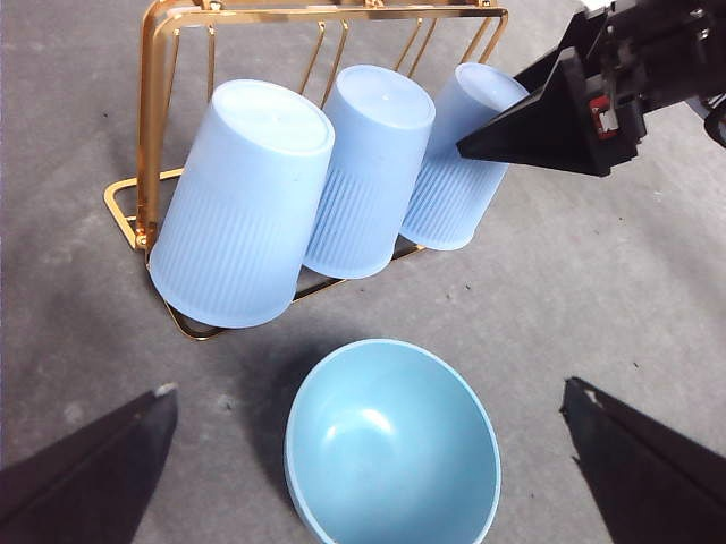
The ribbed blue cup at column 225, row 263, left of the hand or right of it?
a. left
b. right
a. left
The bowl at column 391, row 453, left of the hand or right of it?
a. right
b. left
a. right
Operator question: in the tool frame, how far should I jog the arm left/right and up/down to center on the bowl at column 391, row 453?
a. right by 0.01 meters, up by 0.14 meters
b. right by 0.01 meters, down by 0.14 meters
b. right by 0.01 meters, down by 0.14 meters
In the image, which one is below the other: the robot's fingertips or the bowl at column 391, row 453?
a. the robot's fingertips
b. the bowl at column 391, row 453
b. the bowl at column 391, row 453
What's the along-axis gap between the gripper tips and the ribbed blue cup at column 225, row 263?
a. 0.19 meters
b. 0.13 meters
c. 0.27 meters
b. 0.13 meters
